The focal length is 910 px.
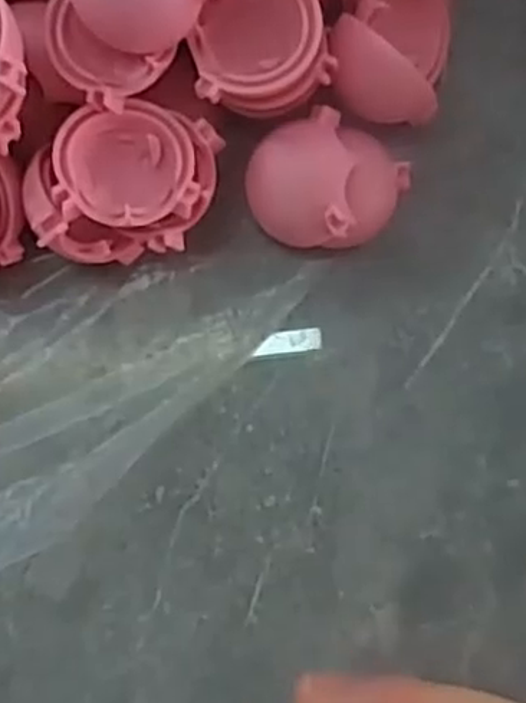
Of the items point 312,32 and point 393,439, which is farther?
point 393,439

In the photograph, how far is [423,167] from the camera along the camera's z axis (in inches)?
8.78

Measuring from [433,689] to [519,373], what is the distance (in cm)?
8.2

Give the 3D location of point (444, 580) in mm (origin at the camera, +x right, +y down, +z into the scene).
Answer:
(42, 53, 209)

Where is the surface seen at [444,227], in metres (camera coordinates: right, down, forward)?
(0.045, -0.030, 0.221)

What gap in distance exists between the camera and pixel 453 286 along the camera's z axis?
0.718 ft

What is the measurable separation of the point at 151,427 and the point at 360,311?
0.057m

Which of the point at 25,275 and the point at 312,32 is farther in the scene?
the point at 25,275

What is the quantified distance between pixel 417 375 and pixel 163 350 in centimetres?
6.2

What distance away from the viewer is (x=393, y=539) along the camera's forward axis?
0.210 metres

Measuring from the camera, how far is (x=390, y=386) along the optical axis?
0.216 metres

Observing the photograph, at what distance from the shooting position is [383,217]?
219 millimetres

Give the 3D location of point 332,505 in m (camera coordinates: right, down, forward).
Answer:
(0.017, 0.036, 0.212)

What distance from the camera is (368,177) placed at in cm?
21.2

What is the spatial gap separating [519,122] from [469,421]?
0.077 metres

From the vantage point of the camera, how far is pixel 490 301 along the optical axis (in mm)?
218

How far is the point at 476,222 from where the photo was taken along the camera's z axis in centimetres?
22.1

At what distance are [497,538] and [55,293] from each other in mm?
121

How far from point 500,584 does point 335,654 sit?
0.041 meters

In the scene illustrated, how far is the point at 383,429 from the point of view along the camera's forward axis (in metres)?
0.214
